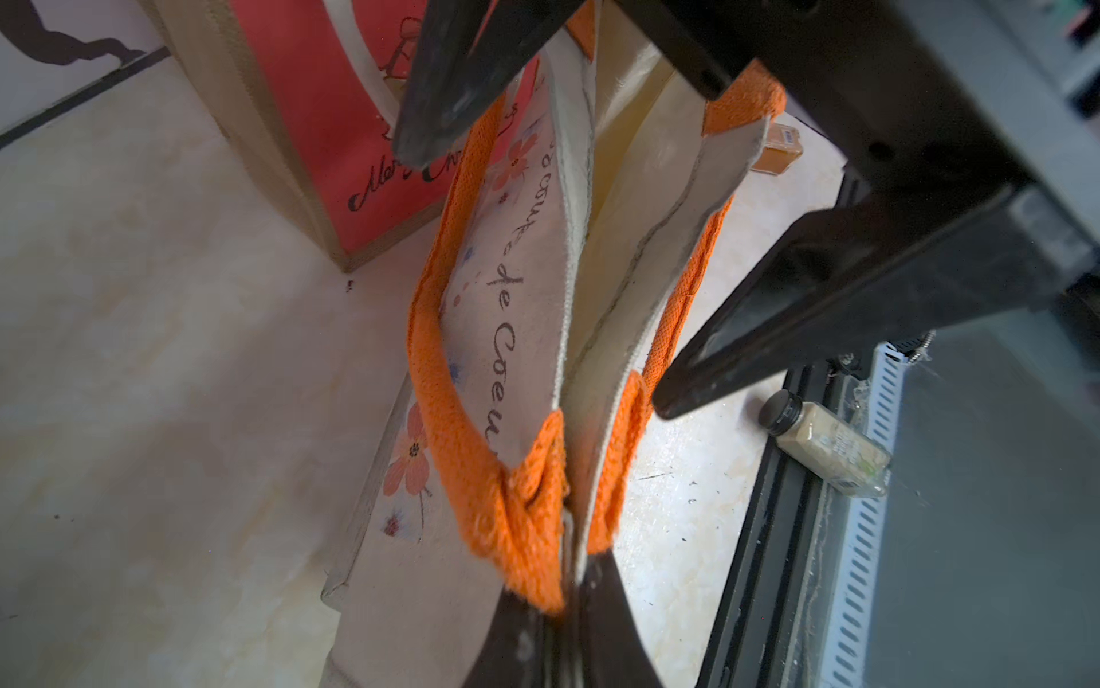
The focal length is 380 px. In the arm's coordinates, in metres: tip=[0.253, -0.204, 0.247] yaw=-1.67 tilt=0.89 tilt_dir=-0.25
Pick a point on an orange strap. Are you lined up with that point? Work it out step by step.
Orange strap: pixel (506, 505)
Where the gripper would land if lowered vertically: (501, 521)
Offset right in the picture ~ -0.014 m
Offset up in the picture ~ 0.009 m
Picture right, in the arm's axes = (cos(yaw), sin(yaw)) = (cos(-1.67), sin(-1.67)) = (-0.099, -0.995)
Picture up, in the arm's axes = (-sin(yaw), cos(yaw)) = (0.995, -0.099)
Move = offset right * picture right + offset up * picture up = -0.014 * (-0.099, -0.995) + 0.009 * (0.995, -0.099) = (0.010, 0.013) m
Goal = tip + move = (0.253, -0.204) + (0.010, 0.013) = (0.263, -0.191) m
Distance to move = sqrt(0.010**2 + 0.013**2) = 0.016 m
Lined up (within 0.02 m)? 0.016 < 0.02, so yes
